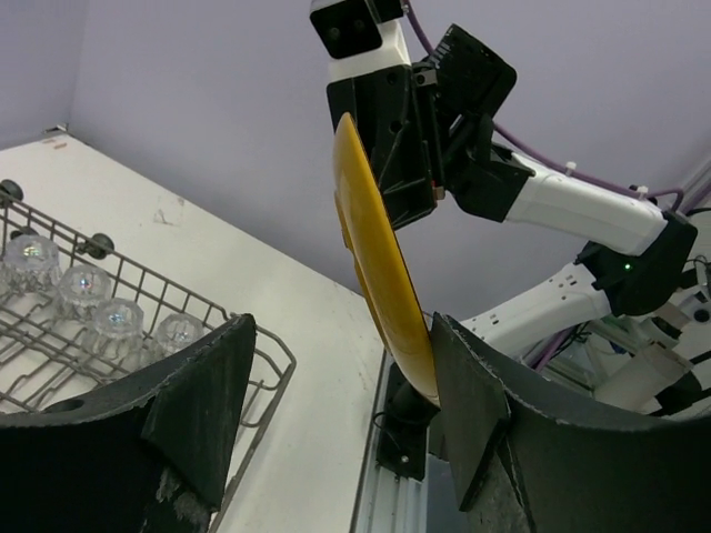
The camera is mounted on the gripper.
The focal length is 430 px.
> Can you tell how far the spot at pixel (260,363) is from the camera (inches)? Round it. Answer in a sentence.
Relative to the camera, the spot at pixel (260,363) sits at a depth of 24 in.
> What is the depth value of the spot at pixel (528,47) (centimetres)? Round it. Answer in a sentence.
The camera sees the spot at pixel (528,47) at a depth of 67 cm.
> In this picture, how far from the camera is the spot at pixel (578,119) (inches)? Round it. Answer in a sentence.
From the viewpoint of this photo, the spot at pixel (578,119) is 28 in away.
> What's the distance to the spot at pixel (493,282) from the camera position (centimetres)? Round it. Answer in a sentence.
In camera coordinates, the spot at pixel (493,282) has a depth of 86 cm.
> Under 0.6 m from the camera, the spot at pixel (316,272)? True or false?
False.
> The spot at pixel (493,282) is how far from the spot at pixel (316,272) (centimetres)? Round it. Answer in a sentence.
distance from the spot at pixel (316,272) to the spot at pixel (493,282) is roughly 35 cm
